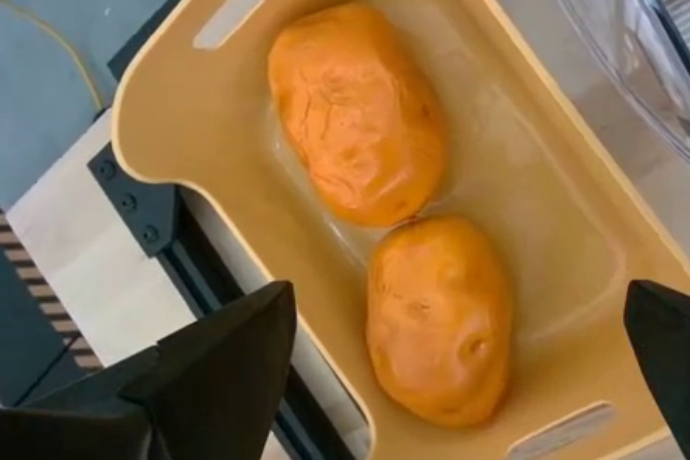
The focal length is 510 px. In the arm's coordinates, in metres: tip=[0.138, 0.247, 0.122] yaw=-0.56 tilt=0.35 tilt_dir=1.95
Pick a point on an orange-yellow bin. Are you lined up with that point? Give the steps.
Orange-yellow bin: at (536, 182)
Spot straight below the gripper: (517, 222)
Error right in the picture: about 0.008 m
Error up in the picture: about 0.019 m
Picture right, in the arm's axes = (cos(yaw), sin(yaw)) = (cos(-0.56), sin(-0.56)) = (0.847, -0.531)
Picture up, in the arm's axes = (-sin(yaw), cos(yaw)) = (0.531, 0.847)
Move = error right * picture right + error up * picture up = 0.008 * (0.847, -0.531) + 0.019 * (0.531, 0.847) = (0.017, 0.012) m
Goal = tip + move = (0.138, 0.247) + (0.017, 0.012) = (0.155, 0.259) m
Length of the move = sqrt(0.017^2 + 0.012^2) = 0.021 m
Lined up (within 0.02 m)? 0.021 >= 0.02, so no
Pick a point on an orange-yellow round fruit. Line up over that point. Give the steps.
Orange-yellow round fruit: at (439, 282)
Spot straight below the gripper: (517, 222)
Error right in the picture: about -0.026 m
Error up in the picture: about -0.019 m
Picture right, in the arm's axes = (cos(yaw), sin(yaw)) = (cos(-0.56), sin(-0.56)) = (0.847, -0.531)
Picture up, in the arm's axes = (-sin(yaw), cos(yaw)) = (0.531, 0.847)
Move = error right * picture right + error up * picture up = -0.026 * (0.847, -0.531) + (-0.019) * (0.531, 0.847) = (-0.032, -0.002) m
Goal = tip + move = (0.138, 0.247) + (-0.032, -0.002) = (0.106, 0.245) m
Length of the move = sqrt((-0.032)^2 + (-0.002)^2) = 0.032 m
Lined up before the move (within 0.02 m)? 0.032 >= 0.02, so no
